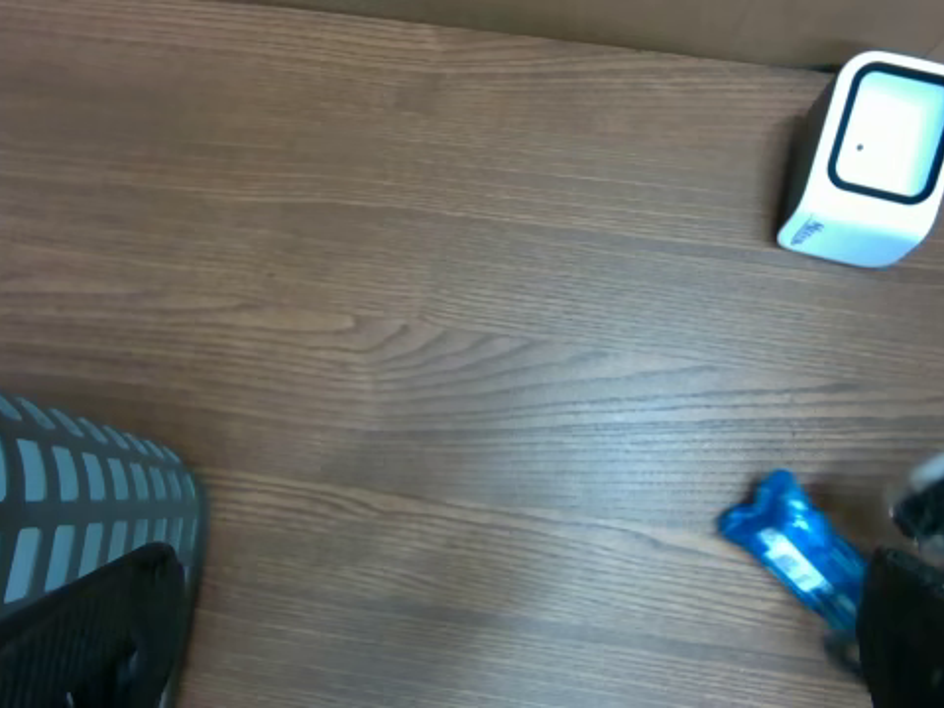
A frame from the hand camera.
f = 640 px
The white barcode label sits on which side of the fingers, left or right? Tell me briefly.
Relative to the end effector, the white barcode label falls on the right.

